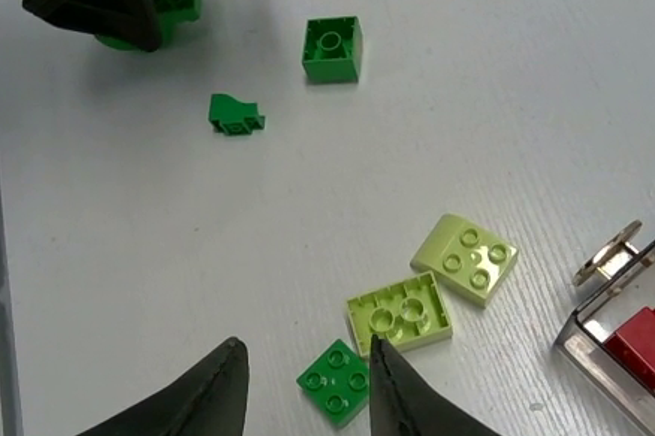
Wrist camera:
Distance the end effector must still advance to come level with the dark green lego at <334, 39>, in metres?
The dark green lego at <334, 39>: 0.261 metres.
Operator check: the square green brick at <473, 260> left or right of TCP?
My answer: right.
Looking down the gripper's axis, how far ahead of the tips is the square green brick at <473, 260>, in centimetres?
Estimated 11.7 centimetres.
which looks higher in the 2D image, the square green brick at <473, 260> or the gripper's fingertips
The square green brick at <473, 260> is higher in the 2D image.
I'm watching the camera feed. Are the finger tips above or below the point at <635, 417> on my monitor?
In the camera image, the finger tips are above the point at <635, 417>.
